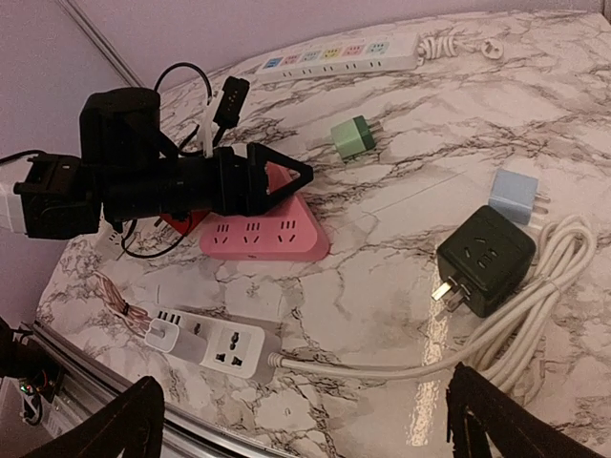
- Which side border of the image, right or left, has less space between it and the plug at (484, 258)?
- Right.
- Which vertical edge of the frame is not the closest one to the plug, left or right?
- Left.
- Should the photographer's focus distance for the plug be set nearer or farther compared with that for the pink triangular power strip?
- Nearer.
